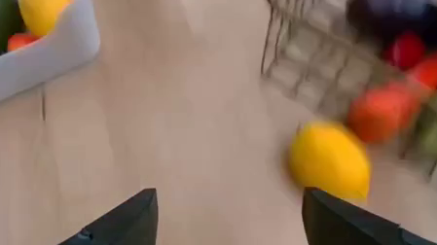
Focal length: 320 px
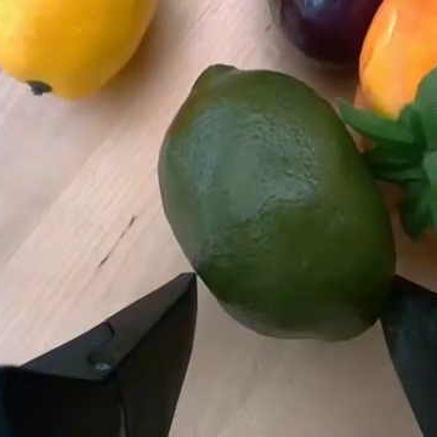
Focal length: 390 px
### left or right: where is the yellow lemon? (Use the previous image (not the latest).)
Right.

